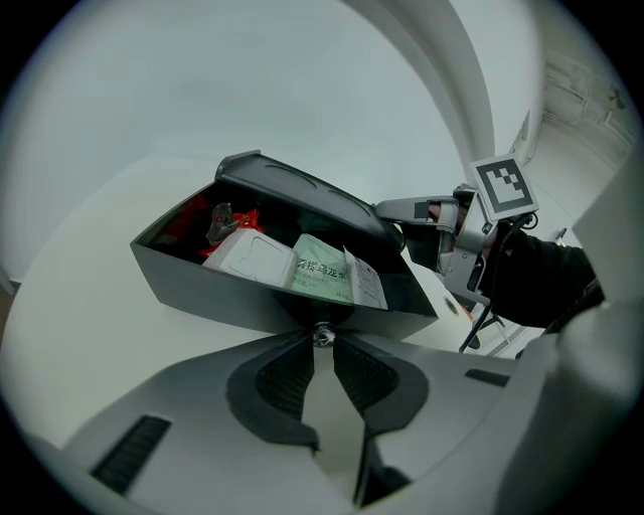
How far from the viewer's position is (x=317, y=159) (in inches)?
17.01

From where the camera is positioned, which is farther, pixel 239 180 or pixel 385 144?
pixel 385 144

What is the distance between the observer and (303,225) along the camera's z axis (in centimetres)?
16.8

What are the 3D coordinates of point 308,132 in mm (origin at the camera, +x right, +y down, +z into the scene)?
(-38, -359, 361)

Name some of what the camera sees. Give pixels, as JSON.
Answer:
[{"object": "small metal knob", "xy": [321, 331]}]

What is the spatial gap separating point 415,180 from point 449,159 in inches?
11.39

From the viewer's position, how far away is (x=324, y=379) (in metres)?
0.106

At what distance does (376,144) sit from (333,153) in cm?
17.8

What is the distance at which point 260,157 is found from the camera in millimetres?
209

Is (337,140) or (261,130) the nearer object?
(261,130)

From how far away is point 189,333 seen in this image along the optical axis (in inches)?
3.33

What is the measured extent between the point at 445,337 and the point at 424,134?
757 mm

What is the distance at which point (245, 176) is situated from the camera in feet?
0.443

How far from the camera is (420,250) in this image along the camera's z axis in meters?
0.199

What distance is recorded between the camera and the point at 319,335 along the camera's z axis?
0.099 meters

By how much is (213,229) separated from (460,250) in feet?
0.837

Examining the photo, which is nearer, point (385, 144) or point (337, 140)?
point (337, 140)

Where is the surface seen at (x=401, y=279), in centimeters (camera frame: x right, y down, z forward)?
(10.1, 2.8, 17.7)
